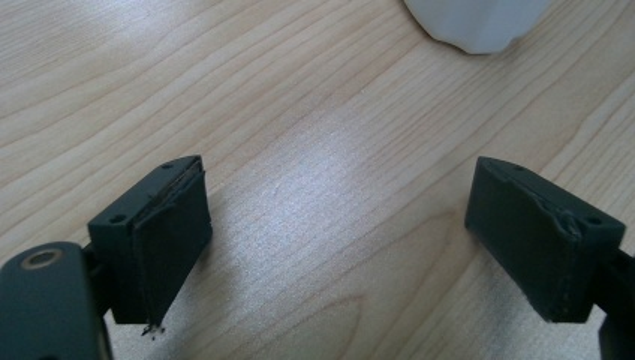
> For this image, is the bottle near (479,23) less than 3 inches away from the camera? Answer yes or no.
No.
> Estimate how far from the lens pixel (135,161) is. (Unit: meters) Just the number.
0.110
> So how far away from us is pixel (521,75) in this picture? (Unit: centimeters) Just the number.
12.9
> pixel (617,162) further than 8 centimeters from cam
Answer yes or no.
Yes.
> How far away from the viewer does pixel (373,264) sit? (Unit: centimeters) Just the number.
9.7
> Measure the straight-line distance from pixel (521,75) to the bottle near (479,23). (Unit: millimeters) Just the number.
28
